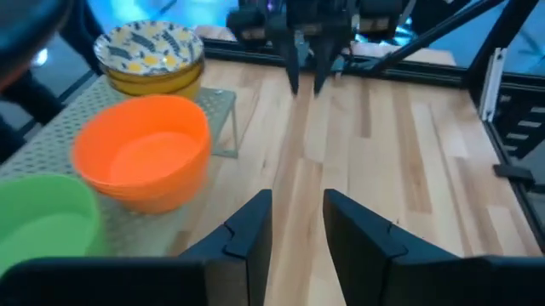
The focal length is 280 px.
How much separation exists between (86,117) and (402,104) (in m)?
0.591

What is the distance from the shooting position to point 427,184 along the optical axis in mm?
468

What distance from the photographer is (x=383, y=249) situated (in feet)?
0.202

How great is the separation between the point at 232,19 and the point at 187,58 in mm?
74

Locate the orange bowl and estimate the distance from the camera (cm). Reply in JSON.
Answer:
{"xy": [143, 159], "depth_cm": 28.2}

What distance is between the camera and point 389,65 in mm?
650

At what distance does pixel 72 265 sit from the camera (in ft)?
0.115

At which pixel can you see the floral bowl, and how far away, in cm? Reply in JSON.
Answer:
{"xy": [152, 56], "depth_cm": 35.9}

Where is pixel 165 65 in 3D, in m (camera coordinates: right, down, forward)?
(-0.138, -0.116, 0.349)

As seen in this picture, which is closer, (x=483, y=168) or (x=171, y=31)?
(x=171, y=31)

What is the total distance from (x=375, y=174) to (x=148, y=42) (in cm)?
40.5

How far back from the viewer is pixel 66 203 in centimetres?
24.1

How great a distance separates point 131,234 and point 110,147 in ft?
0.295

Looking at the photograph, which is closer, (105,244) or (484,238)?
(105,244)

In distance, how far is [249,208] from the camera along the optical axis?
0.086m

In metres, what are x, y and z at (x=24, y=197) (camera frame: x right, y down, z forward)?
(-0.209, 0.035, 0.228)

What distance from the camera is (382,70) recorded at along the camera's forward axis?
66.4 cm

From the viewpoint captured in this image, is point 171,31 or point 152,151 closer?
point 152,151

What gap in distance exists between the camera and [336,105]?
1.984 ft
